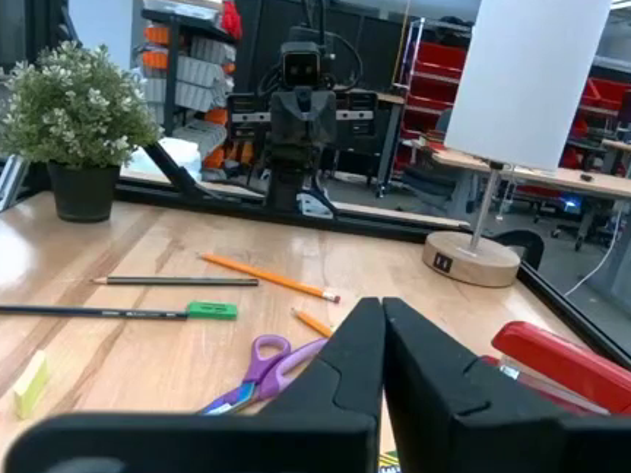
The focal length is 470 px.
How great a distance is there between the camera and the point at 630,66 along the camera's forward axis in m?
4.478

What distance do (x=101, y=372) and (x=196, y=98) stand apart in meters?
3.105

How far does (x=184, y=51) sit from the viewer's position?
3214 millimetres

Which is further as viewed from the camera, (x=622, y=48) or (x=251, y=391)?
(x=622, y=48)

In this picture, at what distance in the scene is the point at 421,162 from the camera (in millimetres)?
3843

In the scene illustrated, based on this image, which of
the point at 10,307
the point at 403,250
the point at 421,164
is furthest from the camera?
the point at 421,164

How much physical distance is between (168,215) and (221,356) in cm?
36.5

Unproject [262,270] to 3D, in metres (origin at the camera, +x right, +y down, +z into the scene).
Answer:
(-0.064, 0.041, 0.574)

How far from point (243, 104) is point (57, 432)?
1.900ft

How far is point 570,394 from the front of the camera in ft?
1.254

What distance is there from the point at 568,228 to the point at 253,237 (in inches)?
163.03

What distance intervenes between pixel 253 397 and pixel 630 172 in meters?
4.060

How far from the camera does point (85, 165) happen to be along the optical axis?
23.18 inches

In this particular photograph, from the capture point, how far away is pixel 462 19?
4.497 metres

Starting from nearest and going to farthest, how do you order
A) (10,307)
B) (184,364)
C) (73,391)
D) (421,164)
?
1. (73,391)
2. (184,364)
3. (10,307)
4. (421,164)

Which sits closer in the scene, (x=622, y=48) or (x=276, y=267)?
(x=276, y=267)

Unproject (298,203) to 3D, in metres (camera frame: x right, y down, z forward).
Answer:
(-0.027, -0.054, 0.782)

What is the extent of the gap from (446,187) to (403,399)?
3.668 meters

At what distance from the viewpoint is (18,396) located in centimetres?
31.1

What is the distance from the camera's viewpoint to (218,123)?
3438mm

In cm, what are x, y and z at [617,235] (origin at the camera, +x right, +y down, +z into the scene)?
(199.1, -0.5, 303.0)

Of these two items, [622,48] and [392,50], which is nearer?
[392,50]

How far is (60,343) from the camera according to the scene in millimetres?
389
